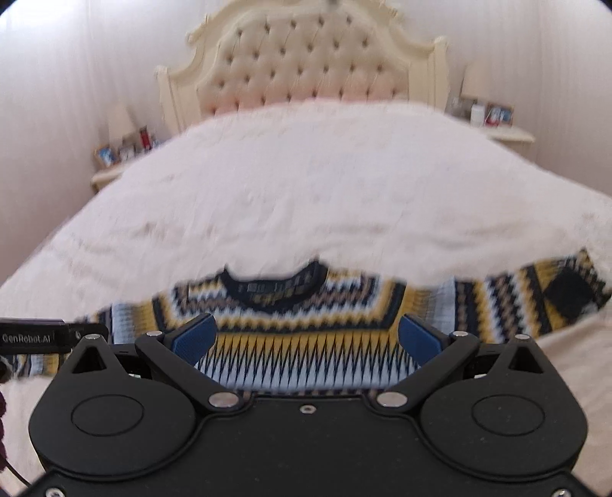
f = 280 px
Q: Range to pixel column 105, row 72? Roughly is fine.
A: 48 in
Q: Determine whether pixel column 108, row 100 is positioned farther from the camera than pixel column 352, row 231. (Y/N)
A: Y
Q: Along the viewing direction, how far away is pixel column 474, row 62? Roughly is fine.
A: 46 in
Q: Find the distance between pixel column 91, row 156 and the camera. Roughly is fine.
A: 53 in
